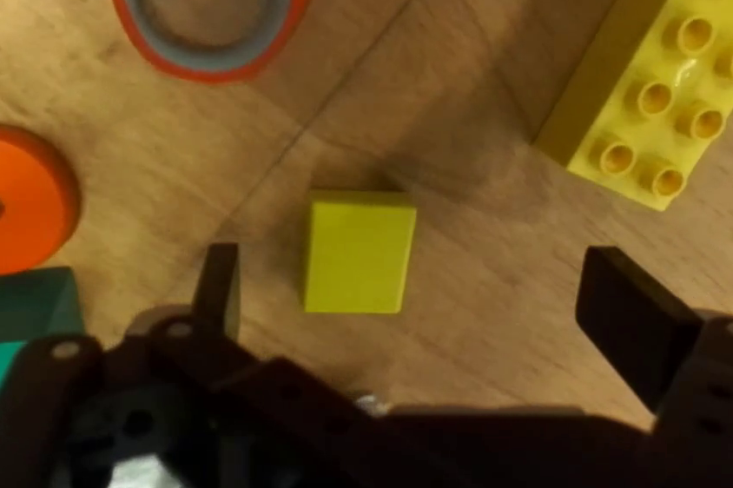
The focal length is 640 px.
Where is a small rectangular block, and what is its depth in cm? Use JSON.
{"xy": [357, 254], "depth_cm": 16.9}
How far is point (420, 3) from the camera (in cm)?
15.9
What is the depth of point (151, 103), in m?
0.160
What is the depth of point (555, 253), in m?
0.190
